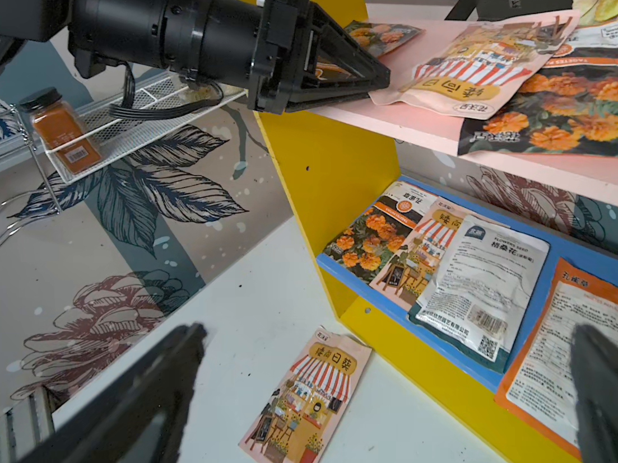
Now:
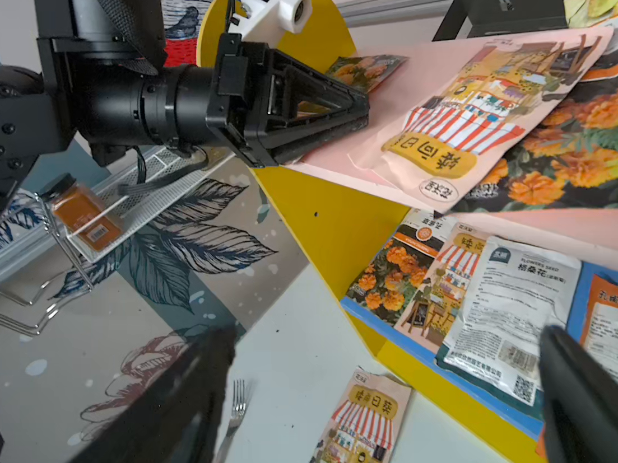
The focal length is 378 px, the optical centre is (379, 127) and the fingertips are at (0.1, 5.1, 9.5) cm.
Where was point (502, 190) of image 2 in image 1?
[523, 137]
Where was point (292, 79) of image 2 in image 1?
[323, 37]
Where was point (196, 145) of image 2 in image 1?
[213, 80]
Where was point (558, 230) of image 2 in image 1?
[574, 170]
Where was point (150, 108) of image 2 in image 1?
[173, 31]
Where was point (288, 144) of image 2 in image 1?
[310, 101]
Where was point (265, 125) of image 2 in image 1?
[301, 81]
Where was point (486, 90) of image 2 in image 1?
[488, 49]
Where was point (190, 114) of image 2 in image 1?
[220, 49]
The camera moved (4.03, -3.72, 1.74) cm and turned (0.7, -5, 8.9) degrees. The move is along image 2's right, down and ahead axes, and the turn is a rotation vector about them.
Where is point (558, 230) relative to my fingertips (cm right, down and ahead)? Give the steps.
Same point in image 1: (574, 170)
Lens distortion: small
Without the rotation = (574, 170) rotated by (-0.7, 5, -8.9) degrees = (623, 142)
Disparity in y = 142 - 230 = -88 px
Pixels from centre = 142 - 127 = 15 px
Depth = (focal length * move down - pixels from centre * move ahead) / disparity = (378 * (-3.72) - 15 * 1.74) / (-88) = (-1406.16 - 26.1) / (-88) = -1432.26 / (-88) = 16.3 cm
Right of the camera: about 7.8 cm
Down from the camera: about 4.1 cm
From the fingertips = (right, down, depth) - fingertips = (7.8, 4.1, 16.3) - (0.1, 5.1, 9.5) = (7.7, -1.0, 6.8) cm
Between the fingers? no
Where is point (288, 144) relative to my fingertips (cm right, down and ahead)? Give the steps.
Same point in image 1: (310, 101)
Lens distortion: small
Without the rotation = (310, 101) rotated by (-0.7, 5, -8.9) degrees = (341, 114)
Disparity in x = 341 - 288 = 53 px
Pixels from centre = 341 - 379 = -38 px
Depth = (focal length * move right - pixels from centre * move ahead) / disparity = (378 * 4.03 - (-38) * 1.74) / 53 = (1523.34 - (-66.12)) / 53 = 1589.46 / 53 = 30.0 cm
Right of the camera: about -7.2 cm
Down from the camera: about 1.2 cm
From the fingertips = (right, down, depth) - fingertips = (-7.2, 1.2, 30.0) - (0.1, 5.1, 9.5) = (-7.3, -3.9, 20.5) cm
Between the fingers? no
